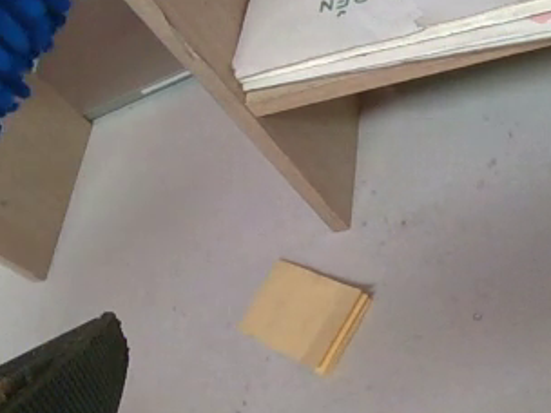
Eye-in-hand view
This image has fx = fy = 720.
Which is farther from the spot the photo was taken from, the spot at pixel [363, 336] or the spot at pixel [209, 162]? Answer in JSON.
=> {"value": "spot at pixel [209, 162]"}
How much distance separates the camera from the spot at pixel [26, 249]? Answer in inches. Answer in JSON.
=> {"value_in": 21.7}
The spot at pixel [437, 57] is it farther from camera than the spot at pixel [501, 153]? Answer in JSON.
=> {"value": false}
Tell me the distance from the viewpoint to the spot at pixel [468, 75]. Answer in inches. Answer in JSON.
=> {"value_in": 17.9}
